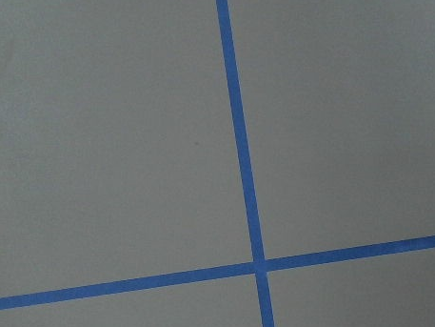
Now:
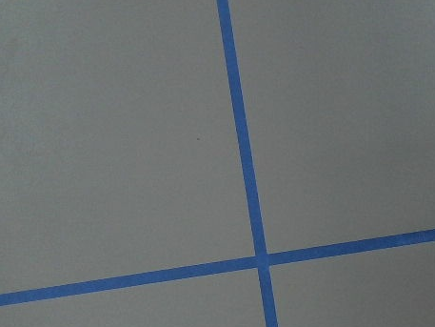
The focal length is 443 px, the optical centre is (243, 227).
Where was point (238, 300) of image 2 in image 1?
[236, 306]
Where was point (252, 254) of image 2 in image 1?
[250, 259]
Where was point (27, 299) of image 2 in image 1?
[23, 304]
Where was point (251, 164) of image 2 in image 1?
[250, 169]
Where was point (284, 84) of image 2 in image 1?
[283, 89]
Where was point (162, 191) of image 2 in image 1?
[160, 195]
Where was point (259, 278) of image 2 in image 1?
[256, 284]
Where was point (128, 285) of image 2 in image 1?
[126, 290]
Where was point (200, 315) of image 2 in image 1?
[197, 320]
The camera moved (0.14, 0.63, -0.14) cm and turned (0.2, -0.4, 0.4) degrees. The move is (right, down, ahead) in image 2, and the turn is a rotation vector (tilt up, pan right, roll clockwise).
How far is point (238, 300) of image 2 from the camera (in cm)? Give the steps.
Same point in image 1: (236, 306)
Lens distortion: small
With the camera's turn undone = (236, 306) rotated by (-0.2, 0.4, -0.4) degrees = (240, 308)
Parallax in y = 308 - 300 = 8 px, too small to triangulate
Depth by eye ≈ 38.0 cm
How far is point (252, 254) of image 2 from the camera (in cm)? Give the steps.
Same point in image 1: (250, 259)
Lens distortion: small
With the camera's turn undone = (250, 259) rotated by (-0.2, 0.4, -0.4) degrees = (253, 260)
Parallax in y = 260 - 254 = 6 px, too small to triangulate
Depth by eye ≈ 38.2 cm
